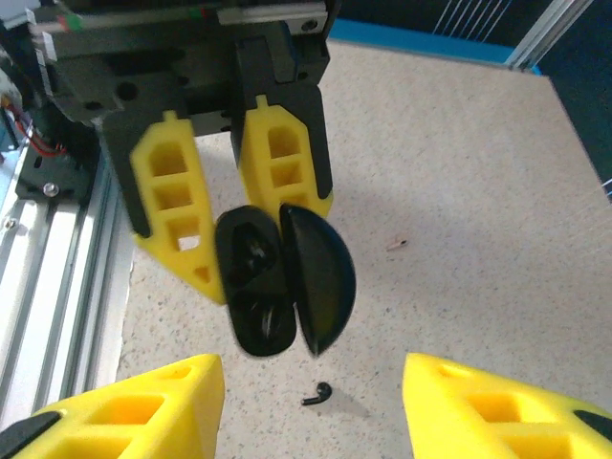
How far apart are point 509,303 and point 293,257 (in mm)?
450

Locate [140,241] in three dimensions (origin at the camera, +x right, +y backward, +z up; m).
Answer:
(-0.052, -0.115, -0.002)

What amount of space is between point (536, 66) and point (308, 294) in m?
0.879

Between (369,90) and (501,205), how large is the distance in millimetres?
267

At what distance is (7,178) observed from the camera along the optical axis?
15.73 inches

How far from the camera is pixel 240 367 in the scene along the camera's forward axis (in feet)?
1.203

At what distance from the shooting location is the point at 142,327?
0.363 m

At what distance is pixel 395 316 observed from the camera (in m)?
0.427

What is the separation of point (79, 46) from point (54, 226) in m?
0.353

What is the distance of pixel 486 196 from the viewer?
0.545 meters

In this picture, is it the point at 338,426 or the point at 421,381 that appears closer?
the point at 421,381

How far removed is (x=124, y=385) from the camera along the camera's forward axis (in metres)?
0.073

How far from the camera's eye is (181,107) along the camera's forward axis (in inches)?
4.45

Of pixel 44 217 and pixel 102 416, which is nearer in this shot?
pixel 102 416

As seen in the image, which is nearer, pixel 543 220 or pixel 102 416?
pixel 102 416

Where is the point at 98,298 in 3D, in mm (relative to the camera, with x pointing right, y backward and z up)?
(-207, -368, -65)

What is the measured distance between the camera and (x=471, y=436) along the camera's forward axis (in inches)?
2.22

